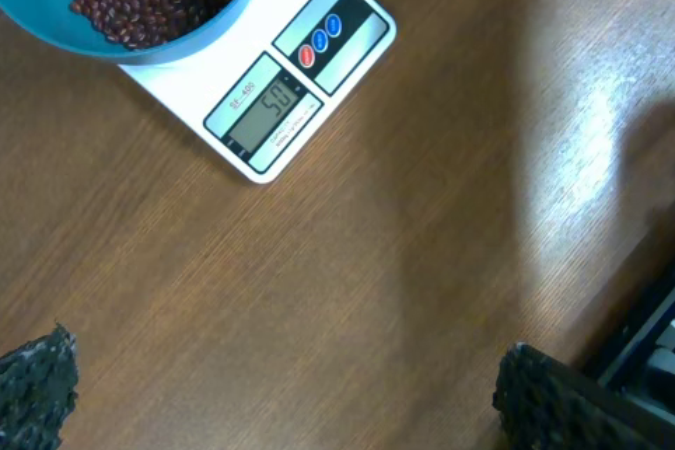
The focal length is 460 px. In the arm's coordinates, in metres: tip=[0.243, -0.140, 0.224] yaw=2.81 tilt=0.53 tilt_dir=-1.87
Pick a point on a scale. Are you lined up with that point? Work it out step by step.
Scale: at (255, 91)
Going straight down, the gripper lands at: (299, 274)
Error right in the picture ≈ -0.032 m
Error up in the picture ≈ 0.126 m
Picture right, in the arm's axes = (cos(yaw), sin(yaw)) = (cos(2.81), sin(2.81)) = (-0.946, 0.326)
Picture up, in the arm's axes = (-sin(yaw), cos(yaw)) = (-0.326, -0.946)
Move = error right × picture right + error up × picture up = -0.032 × (-0.946, 0.326) + 0.126 × (-0.326, -0.946) = (-0.011, -0.130) m
New position = tip + move = (0.243, -0.140) + (-0.011, -0.130) = (0.232, -0.270) m
Distance to move = √((-0.011)² + (-0.130)²) = 0.130 m
Lined up (within 0.02 m)? 0.130 ≥ 0.02, so no
